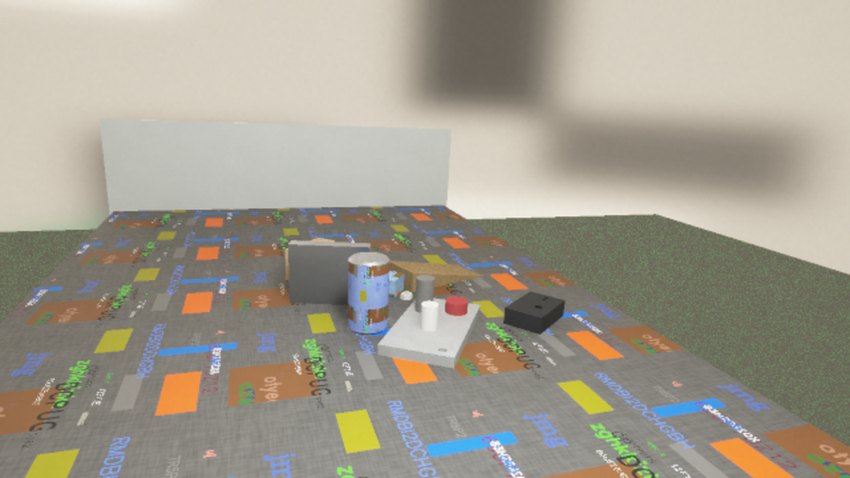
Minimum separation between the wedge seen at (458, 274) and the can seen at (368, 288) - 15 cm
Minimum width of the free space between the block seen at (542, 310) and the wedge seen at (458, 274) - 17 cm
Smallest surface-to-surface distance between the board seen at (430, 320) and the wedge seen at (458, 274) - 6 cm
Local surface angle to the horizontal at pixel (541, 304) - 0 deg
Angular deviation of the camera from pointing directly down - 75 deg
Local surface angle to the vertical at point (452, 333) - 90 deg
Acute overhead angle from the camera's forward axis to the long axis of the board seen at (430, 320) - 15 deg
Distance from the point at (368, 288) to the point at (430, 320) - 11 cm
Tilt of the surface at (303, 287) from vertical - 0 deg
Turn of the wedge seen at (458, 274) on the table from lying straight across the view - 37 deg
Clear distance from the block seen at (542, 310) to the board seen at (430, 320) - 5 cm
